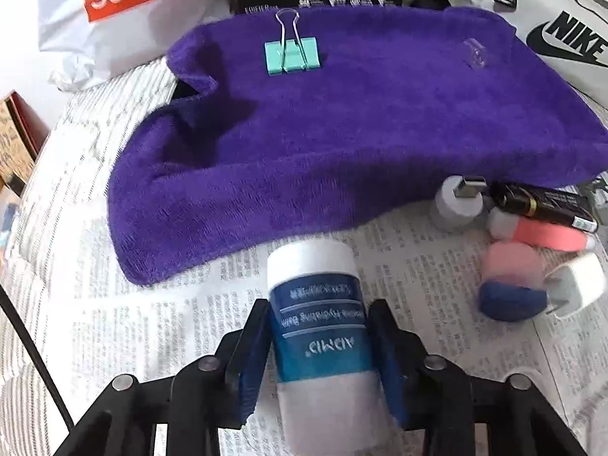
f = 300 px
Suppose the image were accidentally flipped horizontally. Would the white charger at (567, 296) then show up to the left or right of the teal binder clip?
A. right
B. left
B.

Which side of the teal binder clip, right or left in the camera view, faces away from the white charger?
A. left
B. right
A.

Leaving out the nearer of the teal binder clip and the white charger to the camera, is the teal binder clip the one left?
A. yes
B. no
A.

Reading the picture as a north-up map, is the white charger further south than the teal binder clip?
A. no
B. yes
B.

